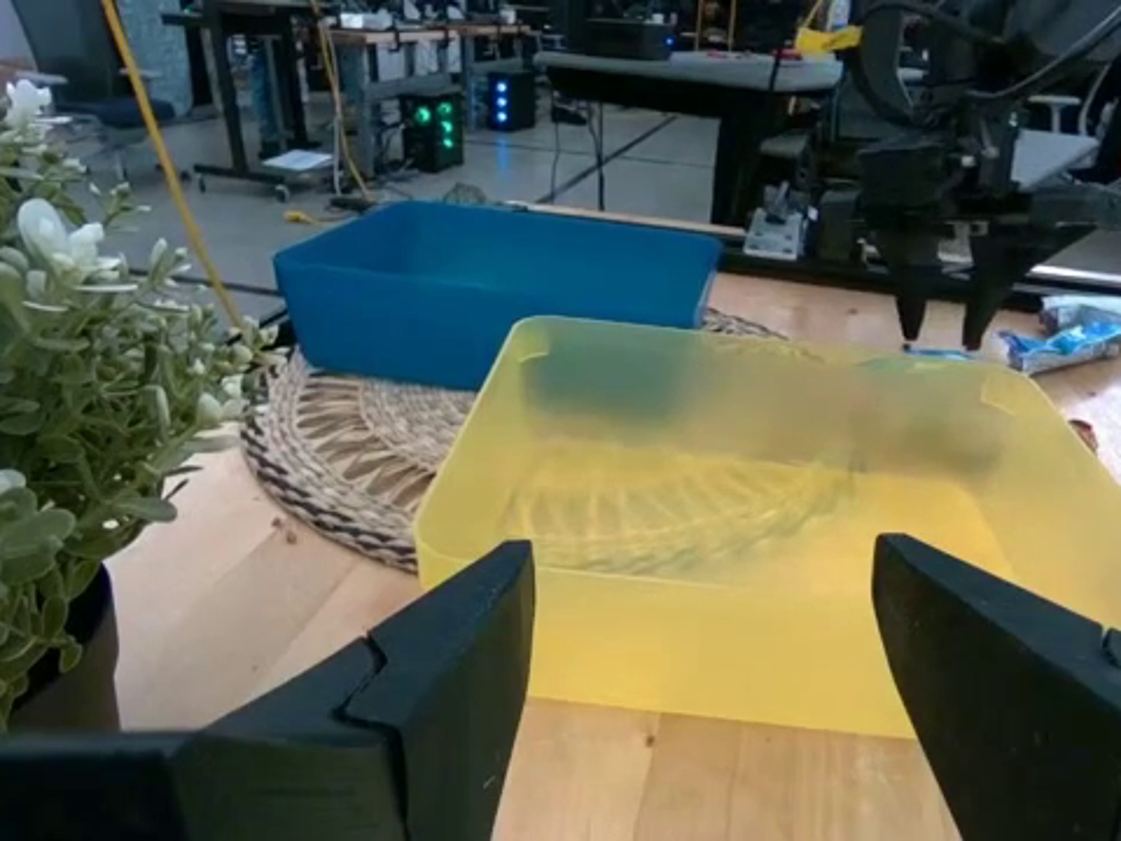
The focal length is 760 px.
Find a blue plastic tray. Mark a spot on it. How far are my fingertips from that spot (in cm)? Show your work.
Where the fingertips would meet: pixel (699, 559), depth: about 11.0 cm
Blue plastic tray: pixel (414, 283), depth: about 42.6 cm
Ahead = object depth - fingertip depth = 42.6 - 11.0 = 31.6 cm
Right of the fingertips: about -13.2 cm
Down from the fingertips: about -10.0 cm
Total distance = sqrt(ahead^2 + right^2 + down^2) = sqrt(31.6^2 + (-13.2)^2 + (-10.0)^2) = 35.7 cm
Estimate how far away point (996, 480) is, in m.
0.385
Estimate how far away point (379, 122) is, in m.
4.506
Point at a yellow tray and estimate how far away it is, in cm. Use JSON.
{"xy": [704, 463], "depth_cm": 41.1}
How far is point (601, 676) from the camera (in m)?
0.262
